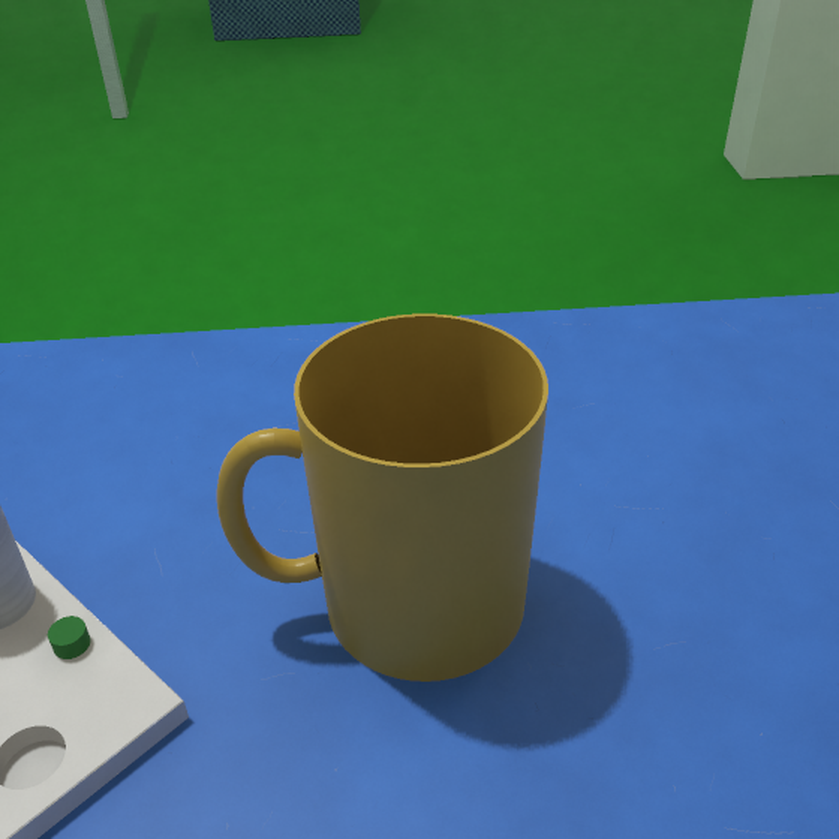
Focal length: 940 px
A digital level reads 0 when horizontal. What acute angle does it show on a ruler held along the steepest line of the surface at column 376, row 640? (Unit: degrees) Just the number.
89

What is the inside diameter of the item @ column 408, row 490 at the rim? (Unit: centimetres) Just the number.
9

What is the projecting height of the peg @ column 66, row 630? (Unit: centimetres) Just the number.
1

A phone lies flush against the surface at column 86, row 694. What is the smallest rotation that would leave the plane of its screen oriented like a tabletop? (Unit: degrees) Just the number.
0

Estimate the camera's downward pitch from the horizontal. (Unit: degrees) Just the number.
39

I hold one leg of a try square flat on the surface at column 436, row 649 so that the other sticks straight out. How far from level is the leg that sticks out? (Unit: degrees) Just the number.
1

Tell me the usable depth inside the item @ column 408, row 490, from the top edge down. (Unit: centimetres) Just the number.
11

